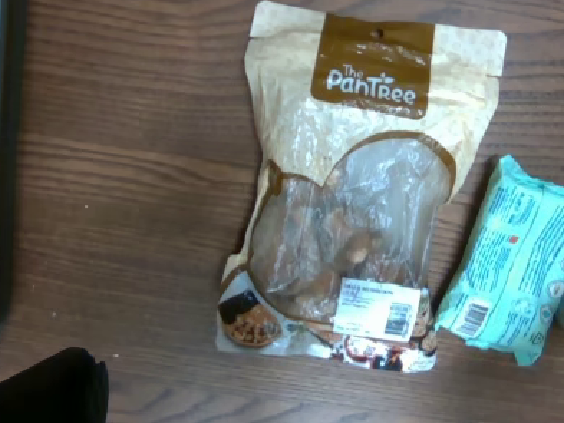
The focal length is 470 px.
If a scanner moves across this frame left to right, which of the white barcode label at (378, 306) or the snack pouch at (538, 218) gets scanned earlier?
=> The white barcode label
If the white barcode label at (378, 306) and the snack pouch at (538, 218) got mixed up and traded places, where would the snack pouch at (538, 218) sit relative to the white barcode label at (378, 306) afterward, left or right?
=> Left
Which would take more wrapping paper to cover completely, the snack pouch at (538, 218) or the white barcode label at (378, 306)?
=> The snack pouch
